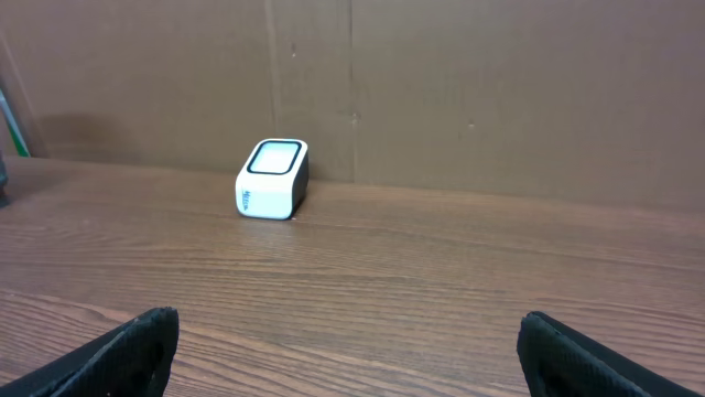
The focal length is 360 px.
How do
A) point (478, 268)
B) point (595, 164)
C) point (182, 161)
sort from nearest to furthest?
point (478, 268) → point (595, 164) → point (182, 161)

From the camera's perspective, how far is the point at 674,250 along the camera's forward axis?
441mm

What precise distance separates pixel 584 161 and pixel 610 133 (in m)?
0.050

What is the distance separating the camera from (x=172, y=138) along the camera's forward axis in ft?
2.391

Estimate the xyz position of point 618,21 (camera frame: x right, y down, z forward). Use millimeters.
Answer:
(350, -228, 459)

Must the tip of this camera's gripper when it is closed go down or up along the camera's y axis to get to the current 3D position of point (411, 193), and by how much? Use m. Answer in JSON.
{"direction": "up", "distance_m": 0.041}

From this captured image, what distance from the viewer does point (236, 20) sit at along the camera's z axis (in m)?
0.592

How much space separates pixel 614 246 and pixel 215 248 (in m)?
0.513

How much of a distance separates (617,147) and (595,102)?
7.7cm

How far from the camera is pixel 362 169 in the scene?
2.108 feet

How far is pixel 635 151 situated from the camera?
51.5cm

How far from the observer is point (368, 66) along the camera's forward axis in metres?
0.567

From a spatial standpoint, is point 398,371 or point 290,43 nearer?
point 398,371

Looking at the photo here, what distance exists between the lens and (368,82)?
1.892ft

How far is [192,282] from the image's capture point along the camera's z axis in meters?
0.404

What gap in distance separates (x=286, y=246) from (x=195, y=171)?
0.364 meters

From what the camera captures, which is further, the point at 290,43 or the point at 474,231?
the point at 290,43

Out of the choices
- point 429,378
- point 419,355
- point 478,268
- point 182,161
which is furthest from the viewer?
point 182,161

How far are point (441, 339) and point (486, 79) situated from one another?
0.385 meters

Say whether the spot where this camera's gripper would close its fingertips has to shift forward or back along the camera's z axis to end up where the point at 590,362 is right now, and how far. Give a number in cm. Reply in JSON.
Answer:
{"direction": "back", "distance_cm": 2.7}

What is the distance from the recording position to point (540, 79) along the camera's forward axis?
0.510m

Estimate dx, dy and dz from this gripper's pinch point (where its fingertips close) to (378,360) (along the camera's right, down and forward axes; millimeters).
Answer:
(25, 105, 210)

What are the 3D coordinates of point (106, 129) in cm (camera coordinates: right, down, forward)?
(-52.5, -14.5, 76.5)

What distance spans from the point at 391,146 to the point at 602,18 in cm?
33.2

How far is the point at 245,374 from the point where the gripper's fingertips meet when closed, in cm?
24.5

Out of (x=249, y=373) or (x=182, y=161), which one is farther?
(x=182, y=161)

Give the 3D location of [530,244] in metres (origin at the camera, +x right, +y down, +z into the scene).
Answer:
(0.234, 0.061, 0.460)
